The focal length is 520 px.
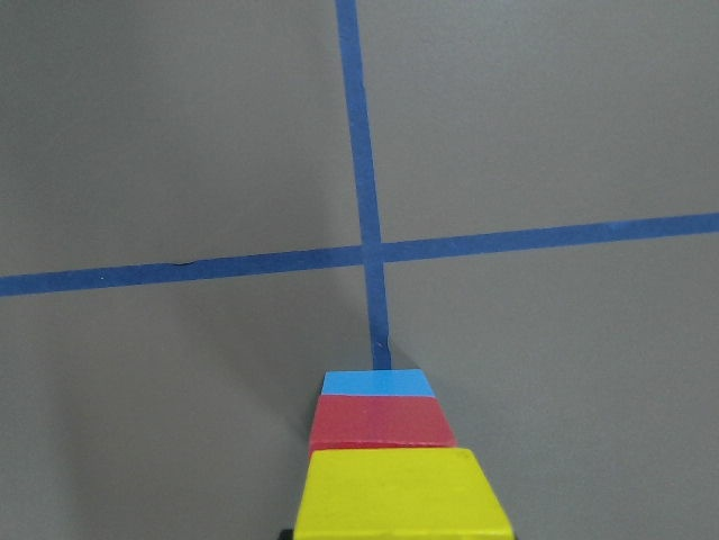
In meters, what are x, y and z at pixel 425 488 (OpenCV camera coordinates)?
(0.019, 0.062, 0.148)

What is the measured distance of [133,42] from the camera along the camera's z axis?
0.26 meters

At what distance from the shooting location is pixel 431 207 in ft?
0.87

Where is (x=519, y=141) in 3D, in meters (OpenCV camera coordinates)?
(0.081, -0.066, 0.264)

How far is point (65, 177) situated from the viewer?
0.857 ft

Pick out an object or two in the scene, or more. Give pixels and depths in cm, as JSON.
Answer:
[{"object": "yellow block", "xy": [398, 495], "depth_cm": 14.6}, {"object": "blue block", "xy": [380, 385], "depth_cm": 24.5}, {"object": "red block", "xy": [382, 423], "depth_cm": 20.1}]

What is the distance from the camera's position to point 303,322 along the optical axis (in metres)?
0.27

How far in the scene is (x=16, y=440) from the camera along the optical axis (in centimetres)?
27.1

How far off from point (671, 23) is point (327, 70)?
0.17m

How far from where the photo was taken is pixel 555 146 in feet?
0.87

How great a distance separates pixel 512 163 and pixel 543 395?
4.78 inches

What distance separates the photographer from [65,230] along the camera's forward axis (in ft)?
0.86

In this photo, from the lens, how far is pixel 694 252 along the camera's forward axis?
0.884ft

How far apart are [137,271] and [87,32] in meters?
0.12

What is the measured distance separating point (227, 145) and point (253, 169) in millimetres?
17
